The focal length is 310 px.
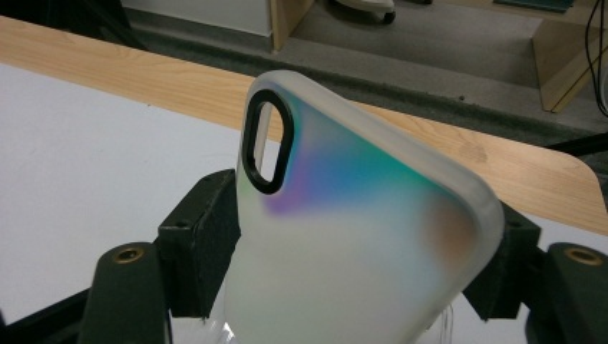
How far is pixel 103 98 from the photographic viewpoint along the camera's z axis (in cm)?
29.2

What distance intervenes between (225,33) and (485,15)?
4.507ft

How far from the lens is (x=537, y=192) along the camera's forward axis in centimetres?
25.6

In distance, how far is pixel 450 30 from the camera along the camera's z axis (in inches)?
61.38

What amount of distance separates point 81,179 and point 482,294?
0.268m

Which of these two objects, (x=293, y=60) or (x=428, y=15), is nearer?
(x=293, y=60)

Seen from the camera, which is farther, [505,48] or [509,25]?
[509,25]

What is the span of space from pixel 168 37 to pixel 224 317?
162.7cm

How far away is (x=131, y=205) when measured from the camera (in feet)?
0.731

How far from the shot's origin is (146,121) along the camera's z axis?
0.901 ft

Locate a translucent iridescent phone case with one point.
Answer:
(359, 237)

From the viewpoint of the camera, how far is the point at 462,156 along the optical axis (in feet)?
0.914

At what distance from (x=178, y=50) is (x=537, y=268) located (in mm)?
1613

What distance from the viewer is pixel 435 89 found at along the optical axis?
1285 millimetres

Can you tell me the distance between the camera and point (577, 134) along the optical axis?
3.814ft

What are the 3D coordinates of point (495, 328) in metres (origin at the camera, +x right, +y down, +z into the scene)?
(0.109, 0.089, 0.175)

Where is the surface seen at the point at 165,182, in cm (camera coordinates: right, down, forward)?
(-10.4, 0.9, 23.5)
